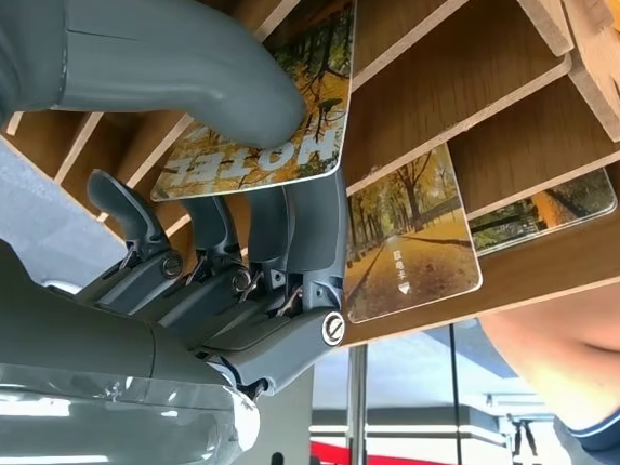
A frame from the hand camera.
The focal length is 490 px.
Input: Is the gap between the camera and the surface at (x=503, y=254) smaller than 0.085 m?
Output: nope
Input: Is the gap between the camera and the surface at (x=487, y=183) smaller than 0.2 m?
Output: yep
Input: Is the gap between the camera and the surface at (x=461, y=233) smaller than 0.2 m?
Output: yep
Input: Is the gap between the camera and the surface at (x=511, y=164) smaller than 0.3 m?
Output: yep
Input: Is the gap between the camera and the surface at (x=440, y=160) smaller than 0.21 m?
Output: yep
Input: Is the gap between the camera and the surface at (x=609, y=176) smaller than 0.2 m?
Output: yep
